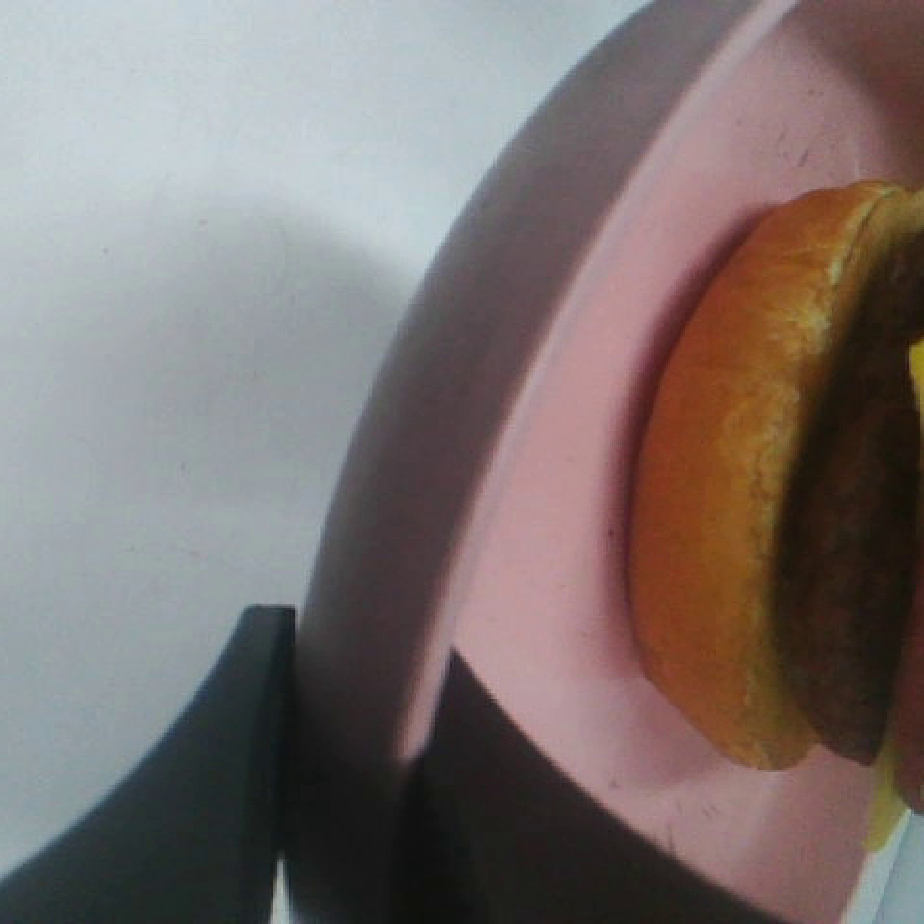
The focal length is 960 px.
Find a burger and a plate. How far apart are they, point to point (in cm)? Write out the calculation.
Burger: at (736, 482), depth ≈ 13.5 cm
Plate: at (563, 482), depth ≈ 13.7 cm
Difference across the image ≈ 2.4 cm
Depth difference = 13.7 - 13.5 = 0.2 cm
Total distance = √(difference across the image² + depth difference²) = √(2.4² + 0.2²) = 2.4 cm
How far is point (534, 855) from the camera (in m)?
0.067
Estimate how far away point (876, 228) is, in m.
0.134
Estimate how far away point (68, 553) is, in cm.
26.8
